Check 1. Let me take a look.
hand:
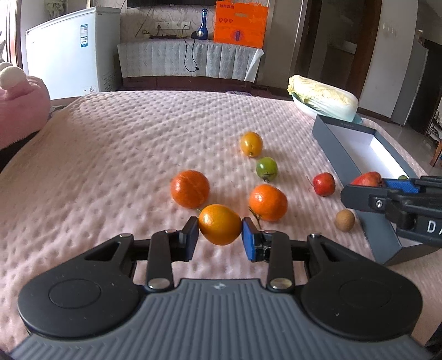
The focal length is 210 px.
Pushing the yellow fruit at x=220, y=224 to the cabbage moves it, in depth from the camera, farther
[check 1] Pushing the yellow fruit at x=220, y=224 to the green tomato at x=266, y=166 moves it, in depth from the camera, farther
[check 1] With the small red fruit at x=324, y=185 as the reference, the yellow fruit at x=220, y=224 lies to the left in the picture.
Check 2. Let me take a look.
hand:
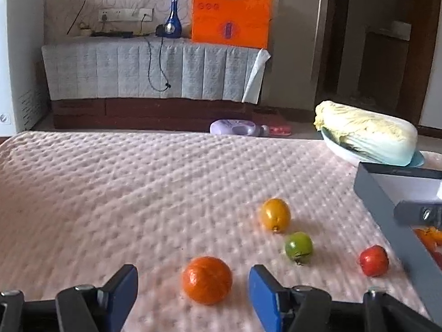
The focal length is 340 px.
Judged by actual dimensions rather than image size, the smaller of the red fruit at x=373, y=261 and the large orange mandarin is the red fruit.
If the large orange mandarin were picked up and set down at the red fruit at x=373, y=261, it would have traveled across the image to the right.
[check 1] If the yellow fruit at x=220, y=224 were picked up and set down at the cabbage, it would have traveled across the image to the right.
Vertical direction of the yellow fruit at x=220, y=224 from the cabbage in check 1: down
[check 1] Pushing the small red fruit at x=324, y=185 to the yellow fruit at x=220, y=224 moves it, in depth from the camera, closer
